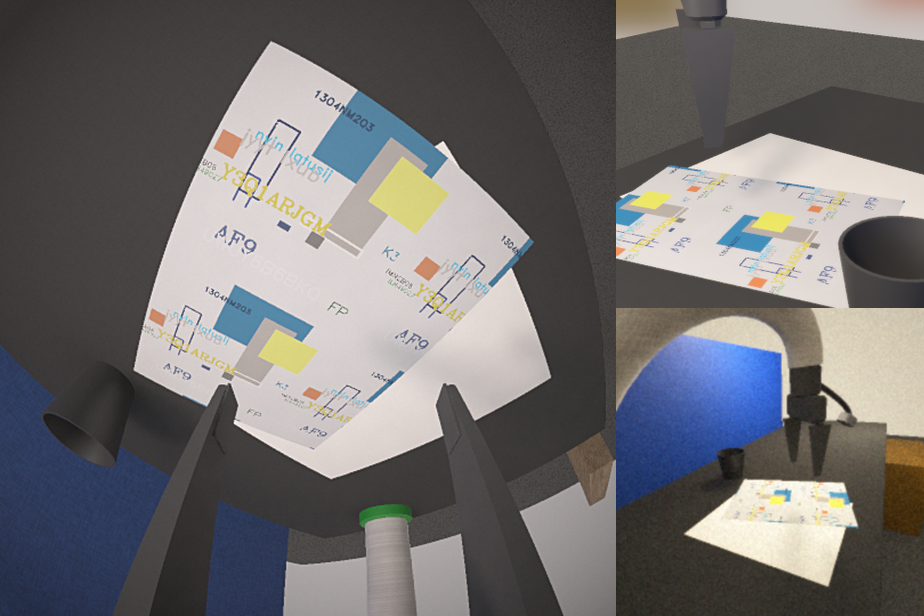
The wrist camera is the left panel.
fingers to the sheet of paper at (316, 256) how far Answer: about 96 millimetres
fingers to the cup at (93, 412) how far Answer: about 234 millimetres
